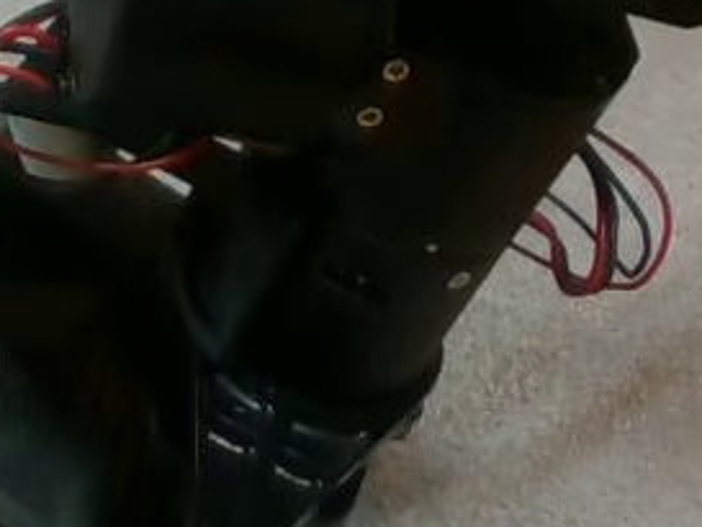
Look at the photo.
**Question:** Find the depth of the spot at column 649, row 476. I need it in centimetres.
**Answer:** 44.9 centimetres.

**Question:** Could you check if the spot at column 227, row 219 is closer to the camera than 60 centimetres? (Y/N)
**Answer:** Y.

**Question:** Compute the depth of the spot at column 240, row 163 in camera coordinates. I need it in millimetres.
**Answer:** 299 millimetres.

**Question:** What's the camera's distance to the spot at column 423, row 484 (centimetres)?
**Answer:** 42.7 centimetres.

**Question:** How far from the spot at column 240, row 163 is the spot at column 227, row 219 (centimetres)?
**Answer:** 1.4 centimetres.

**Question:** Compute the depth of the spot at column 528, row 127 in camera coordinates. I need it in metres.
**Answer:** 0.268 metres.

